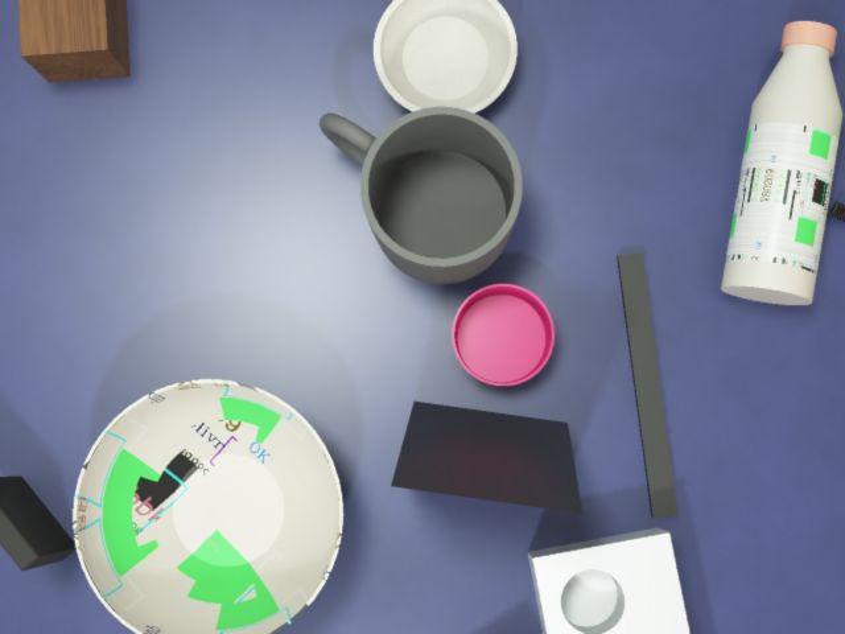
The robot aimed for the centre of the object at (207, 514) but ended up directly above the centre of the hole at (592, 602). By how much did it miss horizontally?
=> 213 millimeters.
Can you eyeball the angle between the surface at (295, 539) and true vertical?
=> 44 degrees.
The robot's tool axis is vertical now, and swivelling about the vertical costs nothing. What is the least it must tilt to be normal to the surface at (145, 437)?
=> 58 degrees.
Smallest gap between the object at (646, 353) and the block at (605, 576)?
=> 6 millimeters.
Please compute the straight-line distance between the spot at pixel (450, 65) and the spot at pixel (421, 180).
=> 72 millimeters.
